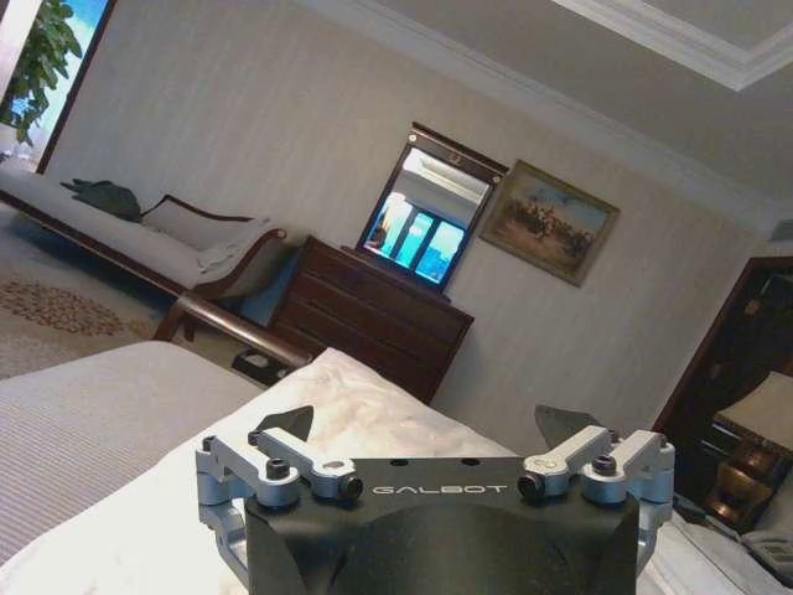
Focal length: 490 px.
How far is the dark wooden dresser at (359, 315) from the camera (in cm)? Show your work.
Actual span ≈ 110.6 cm
Opposite edges: (290, 281), (450, 361)
Apparent span = sqrt((450 - 290)^2 + (361 - 281)^2) = 179 px
Distance from the camera = focal length * actual span / apparent span = 490 * 110.6 / 179 = 302.8 cm
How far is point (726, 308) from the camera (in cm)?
324.9
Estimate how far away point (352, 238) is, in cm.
344.2
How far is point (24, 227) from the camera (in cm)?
325.5
